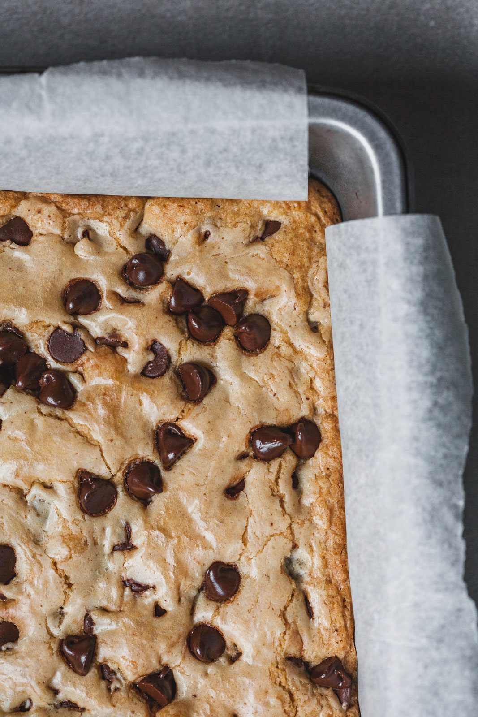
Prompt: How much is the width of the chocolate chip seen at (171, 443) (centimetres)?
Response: 0.8 centimetres

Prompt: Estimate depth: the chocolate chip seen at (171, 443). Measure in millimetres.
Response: 205 millimetres

